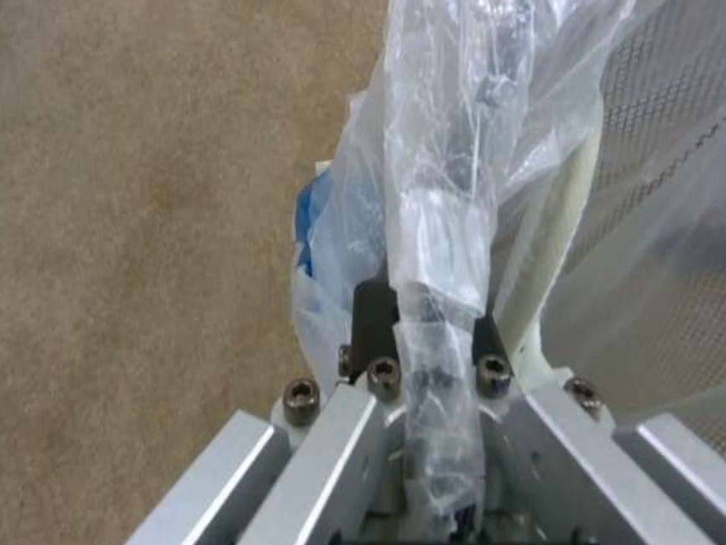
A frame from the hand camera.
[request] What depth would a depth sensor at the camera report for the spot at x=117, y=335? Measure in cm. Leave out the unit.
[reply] 38.5
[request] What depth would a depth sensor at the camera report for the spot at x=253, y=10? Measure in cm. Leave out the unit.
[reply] 52.3
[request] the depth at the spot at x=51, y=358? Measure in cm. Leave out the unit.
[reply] 36.9
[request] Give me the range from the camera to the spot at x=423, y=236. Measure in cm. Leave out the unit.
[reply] 11.0
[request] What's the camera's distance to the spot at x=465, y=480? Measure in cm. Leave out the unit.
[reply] 9.3
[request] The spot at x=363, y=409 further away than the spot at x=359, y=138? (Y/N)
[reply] N
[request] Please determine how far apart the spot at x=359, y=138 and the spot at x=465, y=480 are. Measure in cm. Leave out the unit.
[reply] 10.1
